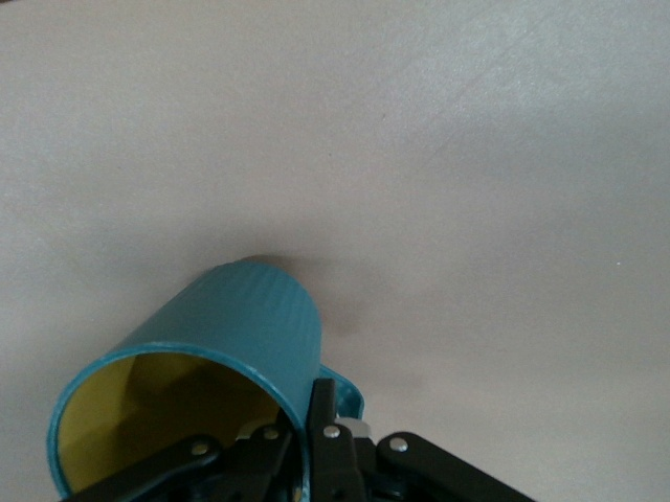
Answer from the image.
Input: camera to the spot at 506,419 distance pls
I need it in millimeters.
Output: 227mm
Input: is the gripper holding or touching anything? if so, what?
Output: the blue mug, by its wall near the handle
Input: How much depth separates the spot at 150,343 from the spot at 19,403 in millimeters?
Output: 112mm
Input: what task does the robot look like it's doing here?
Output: grasping or moving a mug
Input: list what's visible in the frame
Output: A blue mug with a yellow inside, black gripper fingers with metal screws, and a plain light grey surface.
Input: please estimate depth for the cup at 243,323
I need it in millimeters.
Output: 139mm
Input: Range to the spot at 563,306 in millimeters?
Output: 213mm
